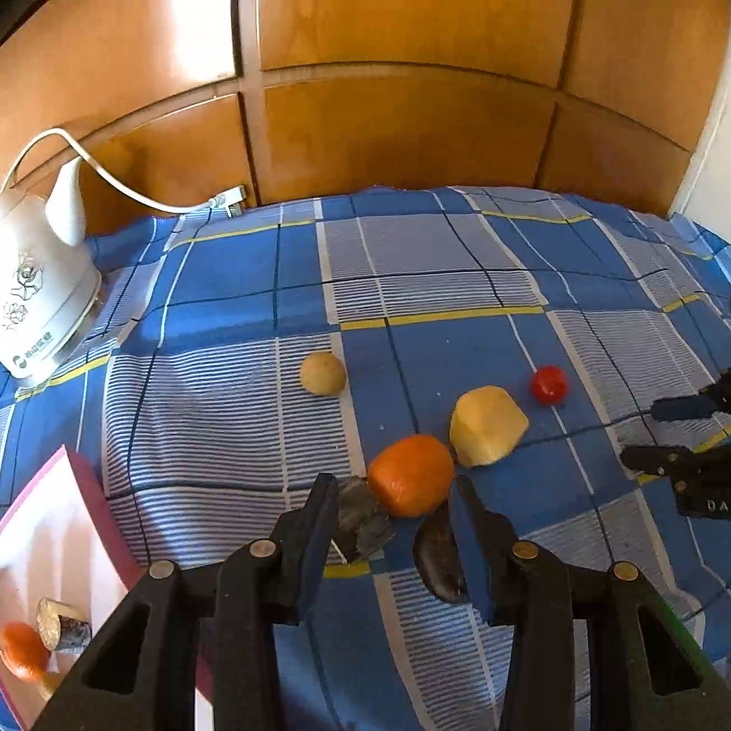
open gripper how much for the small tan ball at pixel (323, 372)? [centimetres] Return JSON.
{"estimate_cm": 2.8}
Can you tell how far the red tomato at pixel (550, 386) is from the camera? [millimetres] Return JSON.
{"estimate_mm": 203}
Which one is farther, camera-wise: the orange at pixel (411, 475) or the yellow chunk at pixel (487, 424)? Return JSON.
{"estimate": "yellow chunk"}
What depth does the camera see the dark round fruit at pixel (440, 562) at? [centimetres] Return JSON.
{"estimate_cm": 13.0}
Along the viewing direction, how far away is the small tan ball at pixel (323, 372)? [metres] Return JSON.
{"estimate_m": 0.196}
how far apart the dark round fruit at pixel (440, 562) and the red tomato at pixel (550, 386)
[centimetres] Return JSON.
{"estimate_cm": 13.2}
